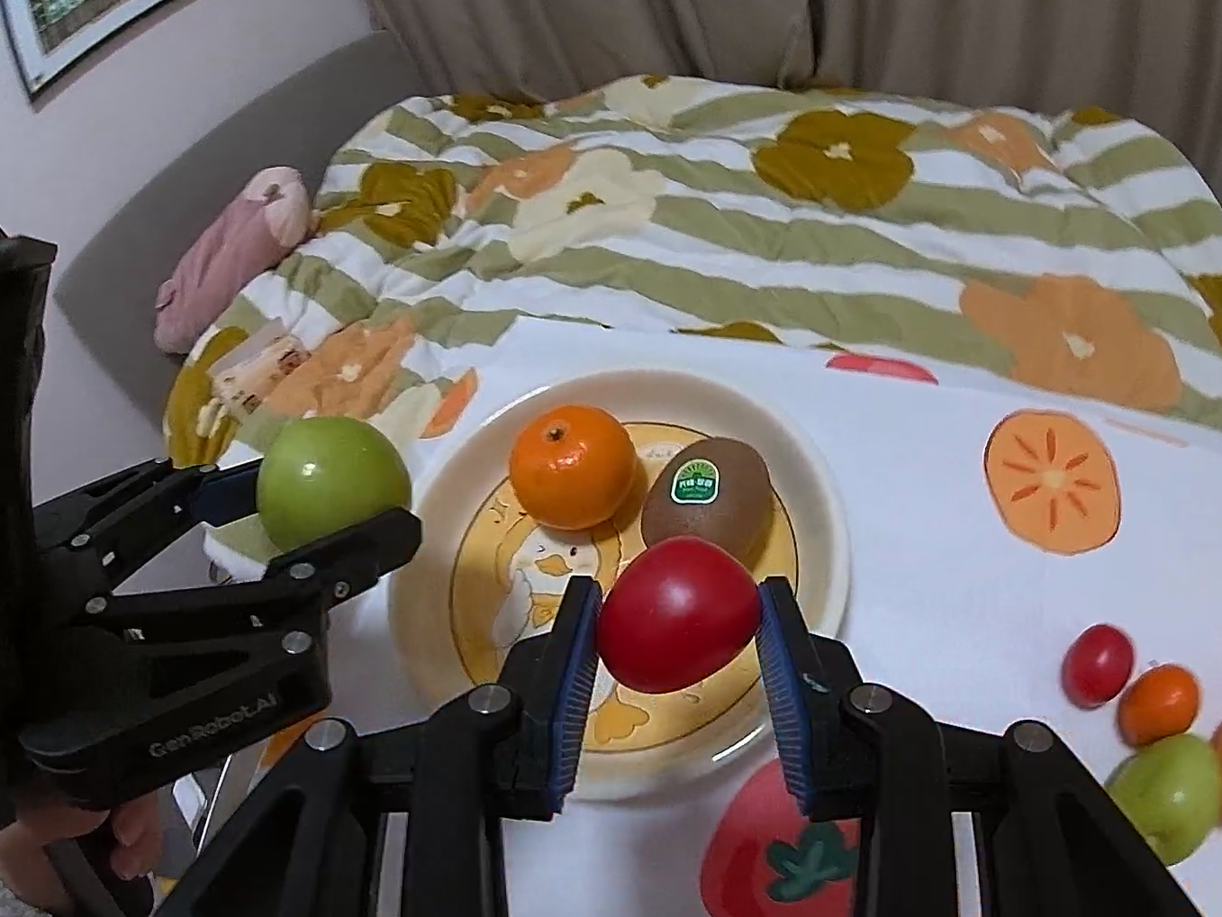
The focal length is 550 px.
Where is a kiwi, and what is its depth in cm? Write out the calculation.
Location: (714, 489)
Opposite edges: (652, 486), (772, 507)
Span in pixels = √((772 - 652)² + (507 - 486)²) = 122 px
Physical span ≈ 4.8 cm
Distance = focal length · physical span / span in pixels = 550 · 4.8 / 122 = 21.6 cm
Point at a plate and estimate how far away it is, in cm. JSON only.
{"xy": [489, 575], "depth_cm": 24.8}
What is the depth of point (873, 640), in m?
0.205
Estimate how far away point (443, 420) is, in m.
0.321
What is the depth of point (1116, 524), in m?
0.204
